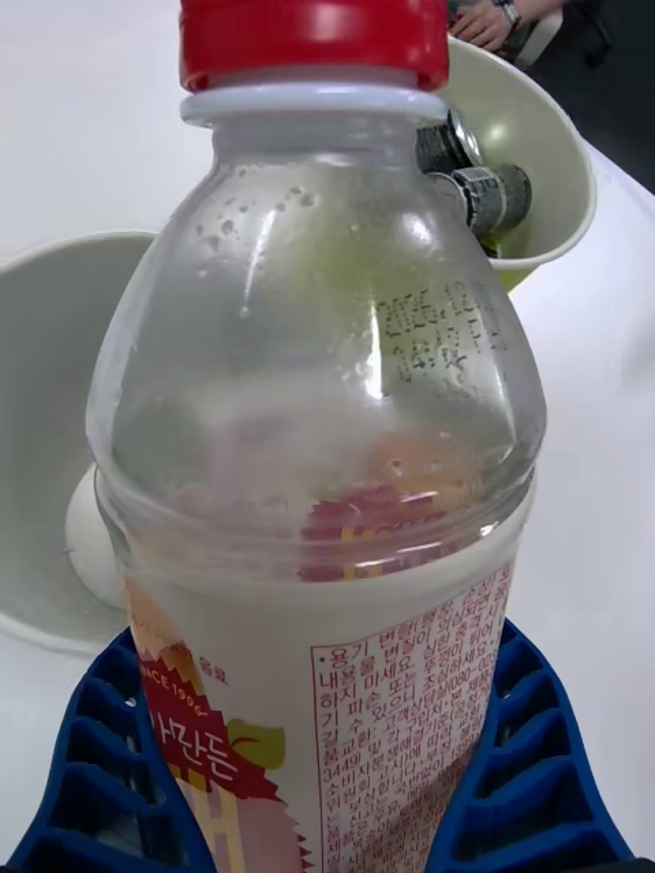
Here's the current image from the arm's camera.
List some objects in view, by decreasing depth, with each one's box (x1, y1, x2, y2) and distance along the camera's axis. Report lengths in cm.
white round object: [439, 38, 596, 291]; 42.1 cm
white round object: [66, 465, 124, 608]; 41.6 cm
black can: [416, 109, 483, 173]; 41.5 cm
black can: [452, 164, 532, 239]; 39.2 cm

